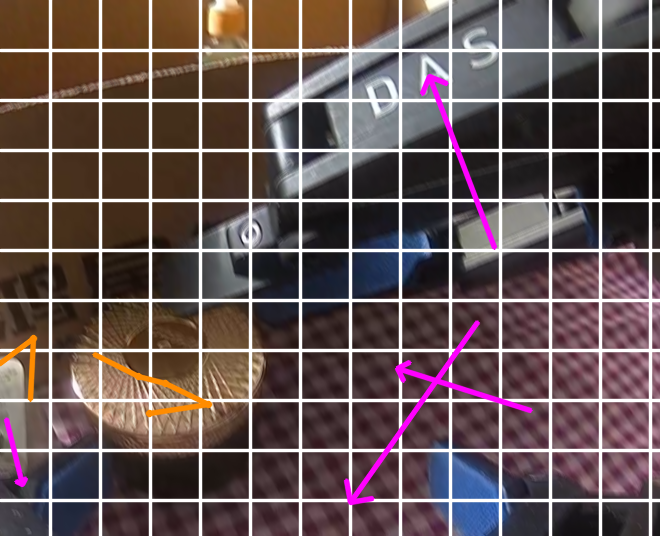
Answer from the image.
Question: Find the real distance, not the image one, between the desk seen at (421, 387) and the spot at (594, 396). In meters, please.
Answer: 0.073 m.

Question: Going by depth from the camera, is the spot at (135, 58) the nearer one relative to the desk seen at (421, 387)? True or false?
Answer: False.

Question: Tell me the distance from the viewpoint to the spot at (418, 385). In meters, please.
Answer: 0.197 m.

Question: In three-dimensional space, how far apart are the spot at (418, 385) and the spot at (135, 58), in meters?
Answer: 0.250 m.

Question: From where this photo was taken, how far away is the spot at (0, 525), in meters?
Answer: 0.069 m.

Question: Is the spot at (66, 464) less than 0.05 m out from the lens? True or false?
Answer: False.

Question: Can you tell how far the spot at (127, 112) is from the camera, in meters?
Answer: 0.132 m.

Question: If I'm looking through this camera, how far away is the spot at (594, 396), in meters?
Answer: 0.201 m.

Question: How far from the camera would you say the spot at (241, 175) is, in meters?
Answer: 0.163 m.

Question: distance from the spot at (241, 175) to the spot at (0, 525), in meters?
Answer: 0.118 m.

